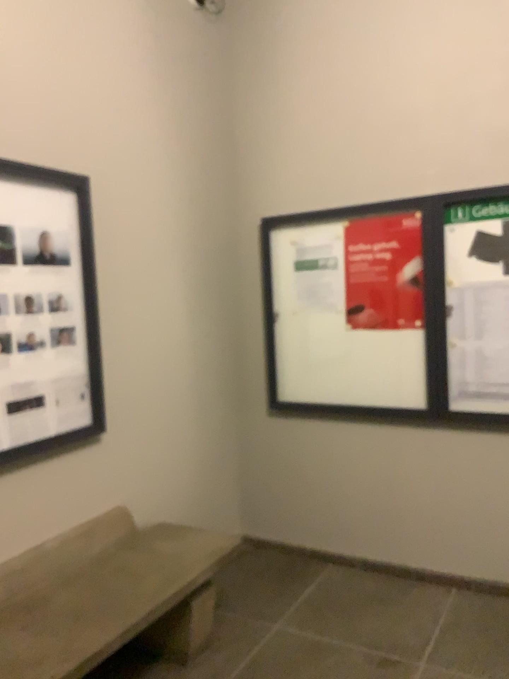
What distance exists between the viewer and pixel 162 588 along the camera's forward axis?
84.8 inches

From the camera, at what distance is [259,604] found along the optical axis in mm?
2824

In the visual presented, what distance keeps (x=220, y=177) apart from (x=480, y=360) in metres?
1.83

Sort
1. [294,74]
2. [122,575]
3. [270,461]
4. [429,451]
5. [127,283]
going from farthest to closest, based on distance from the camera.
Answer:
[270,461] → [294,74] → [429,451] → [127,283] → [122,575]

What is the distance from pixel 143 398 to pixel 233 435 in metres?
0.87

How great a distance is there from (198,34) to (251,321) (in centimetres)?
168

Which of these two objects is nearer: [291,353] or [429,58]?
[429,58]

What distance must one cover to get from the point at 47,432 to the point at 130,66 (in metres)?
1.78

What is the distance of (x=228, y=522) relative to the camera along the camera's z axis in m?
3.54

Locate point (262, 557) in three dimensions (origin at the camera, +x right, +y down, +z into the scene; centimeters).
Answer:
(5, 131, 334)

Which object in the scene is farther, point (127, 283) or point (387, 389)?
point (387, 389)

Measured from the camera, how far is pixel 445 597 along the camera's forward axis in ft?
9.28

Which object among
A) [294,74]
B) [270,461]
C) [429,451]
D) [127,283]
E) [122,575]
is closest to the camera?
[122,575]

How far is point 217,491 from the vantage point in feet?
11.4

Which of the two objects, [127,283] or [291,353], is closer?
[127,283]

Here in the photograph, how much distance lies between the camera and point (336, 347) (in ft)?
10.5

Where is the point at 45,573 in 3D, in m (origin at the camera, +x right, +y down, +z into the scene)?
(-0.82, 0.95, 2.26)

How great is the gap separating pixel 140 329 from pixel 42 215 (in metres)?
0.77

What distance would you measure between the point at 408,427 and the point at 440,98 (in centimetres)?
166

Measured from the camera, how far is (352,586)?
295 centimetres

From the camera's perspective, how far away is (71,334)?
2.46 m

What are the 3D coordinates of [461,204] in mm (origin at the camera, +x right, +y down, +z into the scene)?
(1014, -623, 2791)

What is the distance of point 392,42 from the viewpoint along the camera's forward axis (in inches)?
115
